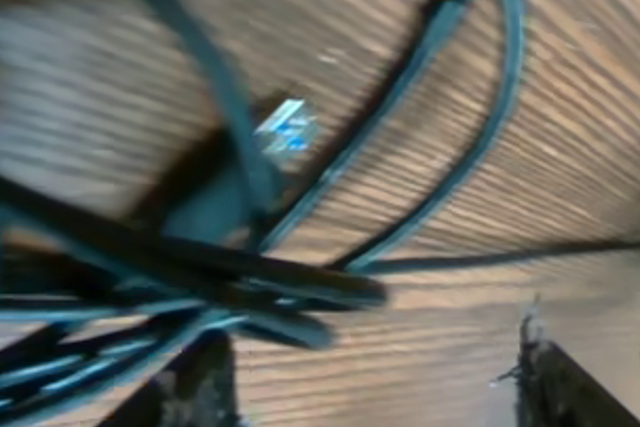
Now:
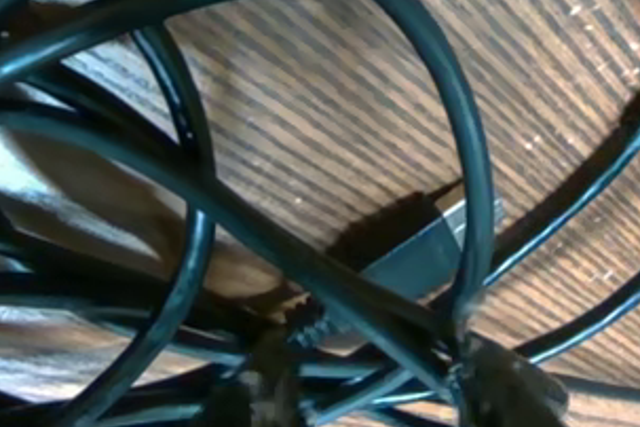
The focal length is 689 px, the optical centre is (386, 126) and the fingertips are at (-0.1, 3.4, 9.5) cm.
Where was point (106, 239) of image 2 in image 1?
out of view
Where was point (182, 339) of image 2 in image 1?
[8, 305]
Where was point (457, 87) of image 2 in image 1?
[204, 45]
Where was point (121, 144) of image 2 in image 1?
out of view
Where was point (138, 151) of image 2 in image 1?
out of view
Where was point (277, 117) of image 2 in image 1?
[54, 78]
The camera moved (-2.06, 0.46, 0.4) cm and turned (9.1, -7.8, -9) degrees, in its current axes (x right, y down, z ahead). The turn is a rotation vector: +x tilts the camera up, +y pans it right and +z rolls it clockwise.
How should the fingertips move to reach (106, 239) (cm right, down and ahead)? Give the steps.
Match in image 1: out of view, so can't triangulate
Depth by eye ≈ 12.0 cm
Right of the camera = (x - centre x) × depth / focal length = (106 - 386) × 12.0 / 689 = -4.9 cm
Down from the camera = (y - centre y) × depth / focal length = (239 - 126) × 12.0 / 689 = 2.0 cm
Offset = (right, down, depth) - fingertips = (-4.9, 2.0, 12.0) - (-0.1, 3.4, 9.5) = (-4.8, -1.4, 2.5) cm
Between the fingers? no
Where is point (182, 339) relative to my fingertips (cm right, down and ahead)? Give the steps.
Match in image 1: (8, 305)
Lens distortion: small
Corrected for the turn = (8, 305) rotated by (-9.1, 7.8, 9) degrees = (77, 357)
Shift in x = 77 - 182 = -105 px
Pixels from centre = 77 - 386 = -309 px
Depth = (focal length × move right - pixels from centre × move ahead) / shift = (689 × (-2.06) - (-309) × 0.4) / (-105) = (-1419.34 - (-123.6)) / (-105) = -1295.74 / (-105) = 12.3 cm
Right of the camera = (x - centre x) × depth / focal length = (182 - 386) × 12.3 / 689 = -3.6 cm
Down from the camera = (y - centre y) × depth / focal length = (339 - 126) × 12.3 / 689 = 3.8 cm
Offset = (right, down, depth) - fingertips = (-3.6, 3.8, 12.3) - (-0.1, 3.4, 9.5) = (-3.5, 0.4, 2.8) cm
Between the fingers? no
